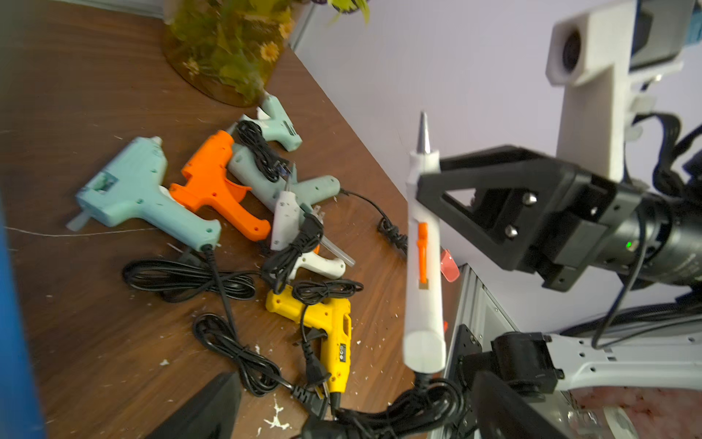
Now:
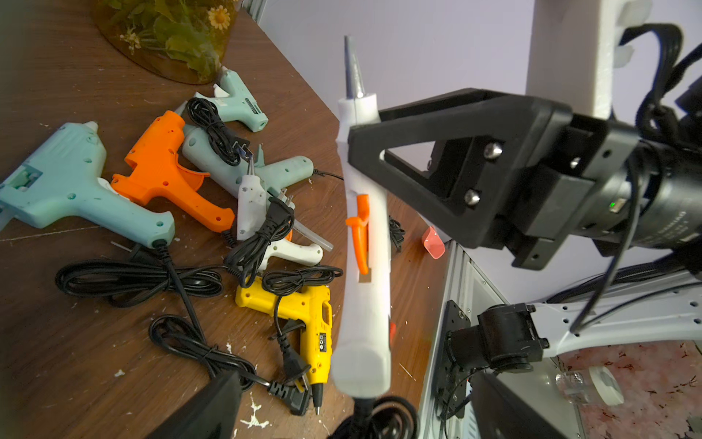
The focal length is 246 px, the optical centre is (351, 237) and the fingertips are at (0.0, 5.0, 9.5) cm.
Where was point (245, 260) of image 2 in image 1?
[278, 268]
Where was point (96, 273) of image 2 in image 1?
[154, 270]
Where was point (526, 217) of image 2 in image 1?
[554, 249]
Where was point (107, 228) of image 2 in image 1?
[164, 231]
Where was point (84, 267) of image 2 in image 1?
[145, 264]
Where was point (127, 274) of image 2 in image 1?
[178, 273]
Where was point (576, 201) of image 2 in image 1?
[594, 240]
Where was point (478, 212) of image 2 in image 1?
[515, 243]
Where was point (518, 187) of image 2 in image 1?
[548, 226]
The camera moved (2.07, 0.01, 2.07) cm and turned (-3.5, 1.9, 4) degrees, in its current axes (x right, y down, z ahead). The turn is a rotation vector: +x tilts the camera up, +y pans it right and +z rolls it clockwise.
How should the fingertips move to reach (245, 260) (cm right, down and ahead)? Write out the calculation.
In image 1: (278, 268)
Lens distortion: small
Corrected for the turn = (278, 268) rotated by (3.5, -1.9, -4) degrees = (271, 258)
Disparity in x = 271 − 245 = 26 px
Pixels from centre = 271 − 351 = -80 px
Depth = (focal length × move right − pixels from centre × move ahead) ÷ disparity = (246 × 2.07 − (-80) × 2.07) ÷ 26 = (509.22 − (-165.6)) ÷ 26 = 674.82 ÷ 26 = 26.0 cm
Right of the camera ≈ -11.2 cm
Down from the camera ≈ 2.2 cm
Offset = (right, down, depth) − fingertips = (-11.2, 2.2, 26.0) − (0.0, 5.0, 9.5) = (-11.2, -2.8, 16.5) cm
If I closed now, would that point be between the fingertips? no
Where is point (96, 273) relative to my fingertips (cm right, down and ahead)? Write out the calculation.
In image 1: (154, 270)
Lens distortion: small
Corrected for the turn = (154, 270) rotated by (3.5, -1.9, -4) degrees = (144, 270)
Disparity in x = 144 − 96 = 48 px
Pixels from centre = 144 − 351 = -207 px
Depth = (focal length × move right − pixels from centre × move ahead) ÷ disparity = (246 × 2.07 − (-207) × 2.07) ÷ 48 = (509.22 − (-428.49)) ÷ 48 = 937.71 ÷ 48 = 19.5 cm
Right of the camera ≈ -20.2 cm
Down from the camera ≈ 2.6 cm
Offset = (right, down, depth) − fingertips = (-20.2, 2.6, 19.5) − (0.0, 5.0, 9.5) = (-20.2, -2.4, 10.0) cm
If I closed now, would that point be between the fingertips? no
